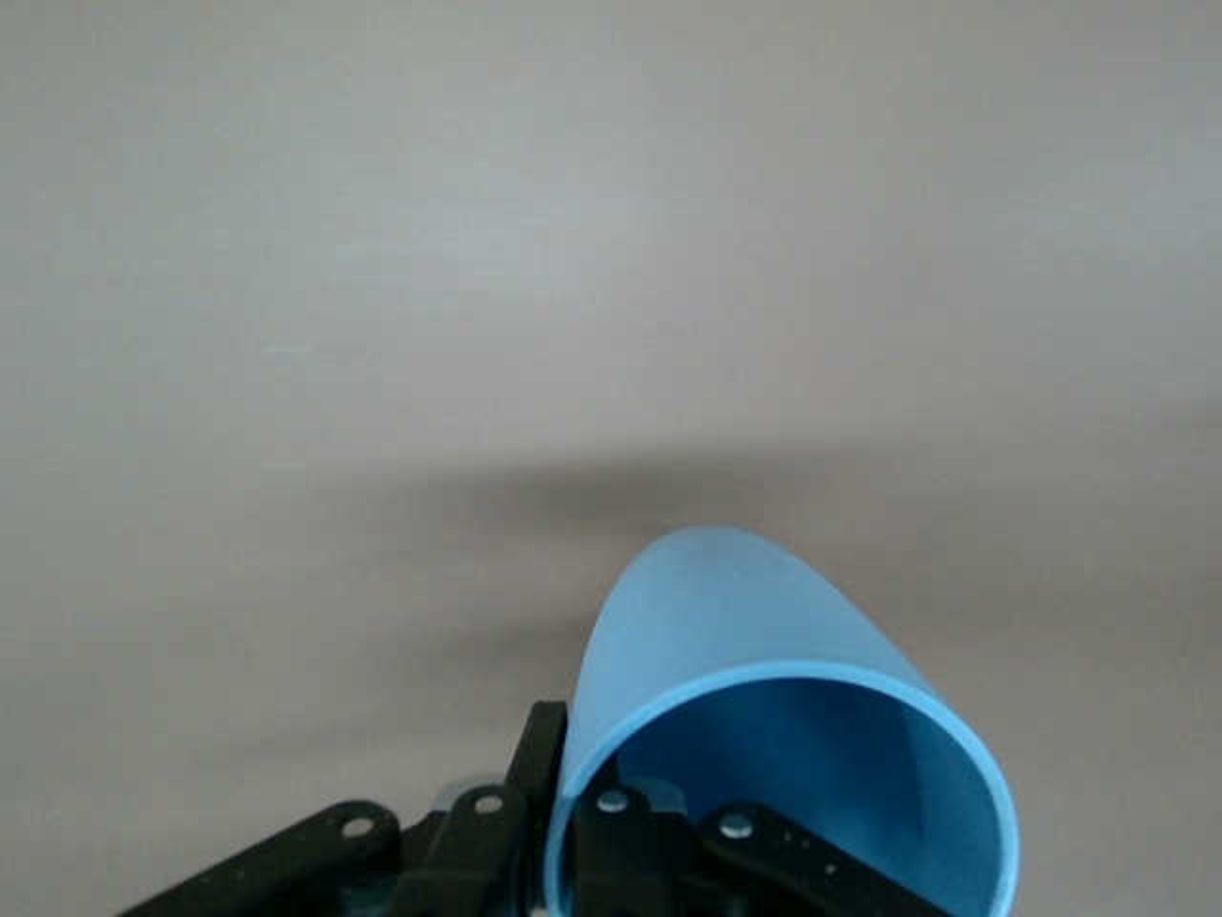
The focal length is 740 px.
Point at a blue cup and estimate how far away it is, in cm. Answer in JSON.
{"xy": [718, 721], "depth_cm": 21.0}
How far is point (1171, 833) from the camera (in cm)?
33.9
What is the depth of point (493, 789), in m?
0.12
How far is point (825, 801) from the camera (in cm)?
17.3
